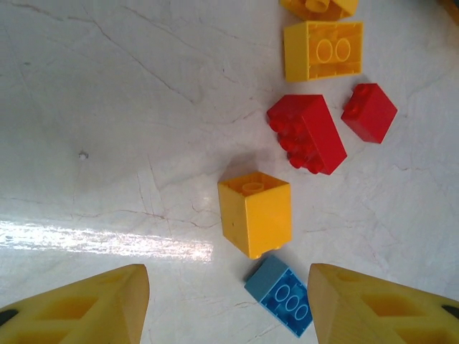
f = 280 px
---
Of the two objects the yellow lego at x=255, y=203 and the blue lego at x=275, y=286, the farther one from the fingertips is the blue lego.
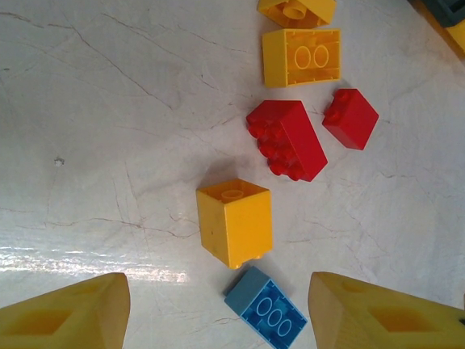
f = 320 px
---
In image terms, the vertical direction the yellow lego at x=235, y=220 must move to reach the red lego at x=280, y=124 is up.
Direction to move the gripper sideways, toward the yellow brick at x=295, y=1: right.
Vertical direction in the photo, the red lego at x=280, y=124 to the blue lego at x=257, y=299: down.
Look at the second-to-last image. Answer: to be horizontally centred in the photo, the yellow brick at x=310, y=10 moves left.
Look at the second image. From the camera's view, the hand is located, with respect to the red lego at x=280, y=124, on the left.
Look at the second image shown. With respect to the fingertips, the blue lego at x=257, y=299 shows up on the right side of the frame.
